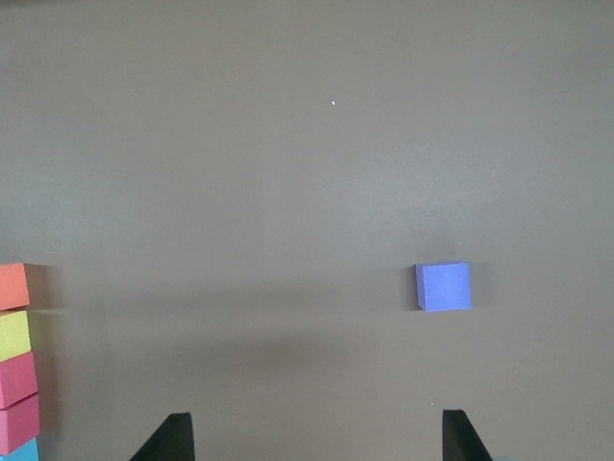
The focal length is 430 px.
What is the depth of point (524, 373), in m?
0.62
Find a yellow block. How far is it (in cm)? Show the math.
Location: (11, 333)
Opposite edges: (12, 312), (12, 357)
Size in the image = 357 − 312 = 45 px
Physical size ≈ 6.1 cm
Distance = focal length × physical size / size in the image = 430 × 6.1 / 45 = 58.3 cm
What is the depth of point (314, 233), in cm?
60.1
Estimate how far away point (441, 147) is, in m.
0.59
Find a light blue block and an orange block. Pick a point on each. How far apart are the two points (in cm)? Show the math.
Light blue block: pixel (442, 281), depth ≈ 55.0 cm
Orange block: pixel (11, 295), depth ≈ 57.1 cm
Difference in the image plane ≈ 58.2 cm
Depth difference = 57.1 − 55.0 = 2.1 cm
Total distance = √(difference in the image plane² + depth difference²) = √(58.2² + 2.1²) = 58.2 cm
